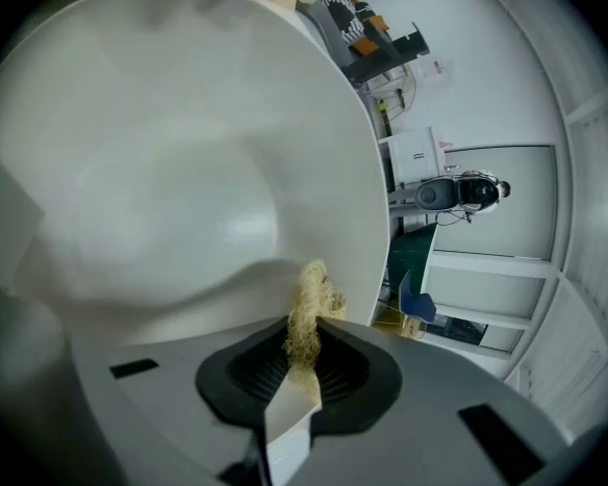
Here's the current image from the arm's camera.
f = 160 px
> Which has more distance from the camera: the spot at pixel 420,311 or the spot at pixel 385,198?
the spot at pixel 420,311
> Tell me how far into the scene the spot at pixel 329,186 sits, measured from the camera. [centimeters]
It's roughly 14.7cm from the lens.
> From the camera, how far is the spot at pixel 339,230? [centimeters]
Its depth is about 14.0cm.
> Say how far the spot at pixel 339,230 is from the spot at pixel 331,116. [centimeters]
Around 10.2cm.
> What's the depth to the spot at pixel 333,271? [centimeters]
The depth is 14.1cm.
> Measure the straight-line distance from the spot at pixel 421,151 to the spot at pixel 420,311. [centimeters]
About 195.9cm apart.
